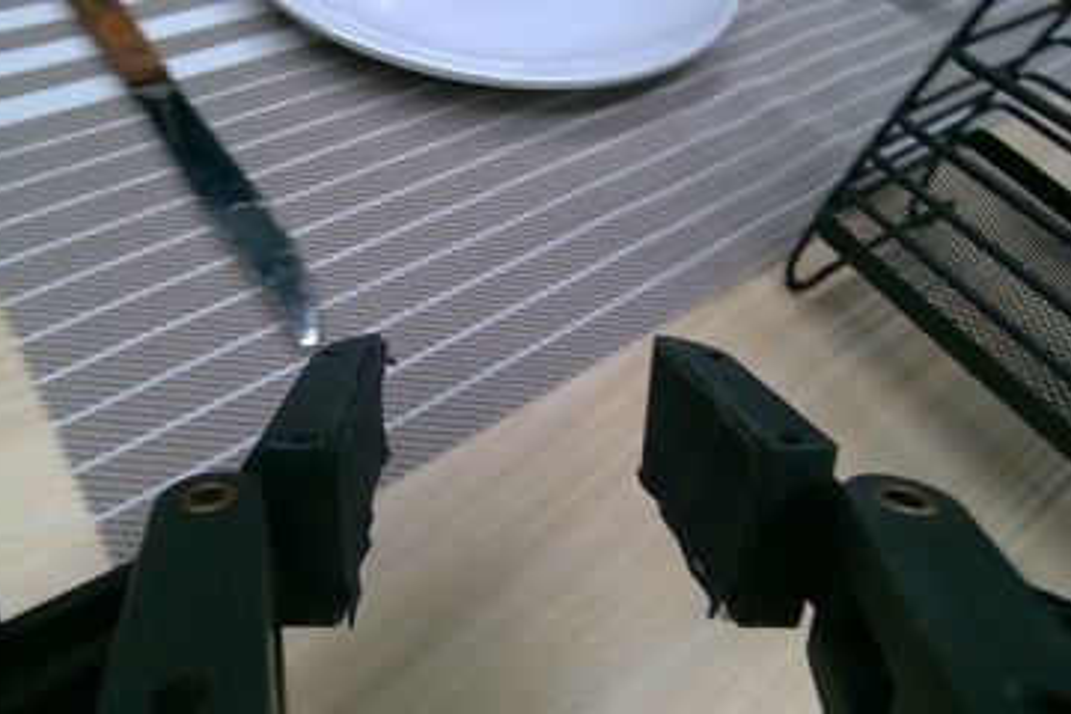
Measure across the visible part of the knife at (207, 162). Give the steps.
Actual size ~ 1.4 cm
Edge pixels: (185, 178), (224, 151)
Apparent size = sqrt((224 - 185)**2 + (178 - 151)**2) = 47 px
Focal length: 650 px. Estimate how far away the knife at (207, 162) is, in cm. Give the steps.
Distance = focal length * actual size / apparent size = 650 * 1.4 / 47 = 19.4 cm
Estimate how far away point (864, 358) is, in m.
0.183
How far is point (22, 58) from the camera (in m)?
0.203
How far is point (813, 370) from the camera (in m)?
0.178
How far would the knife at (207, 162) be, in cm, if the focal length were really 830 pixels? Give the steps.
Distance = focal length * actual size / apparent size = 830 * 1.4 / 47 = 24.7 cm
